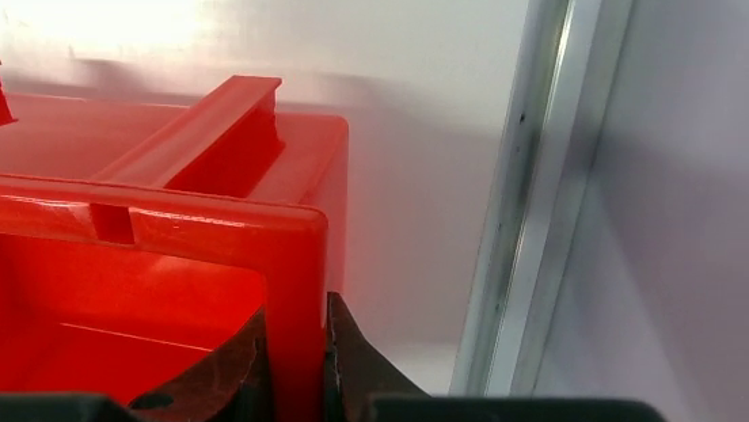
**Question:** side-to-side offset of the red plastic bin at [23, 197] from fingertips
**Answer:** left by 1.8 in

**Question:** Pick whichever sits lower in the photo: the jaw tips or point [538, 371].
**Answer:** point [538, 371]

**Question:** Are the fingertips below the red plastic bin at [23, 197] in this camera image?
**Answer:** yes

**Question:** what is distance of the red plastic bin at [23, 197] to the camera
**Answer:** about 3.6 in

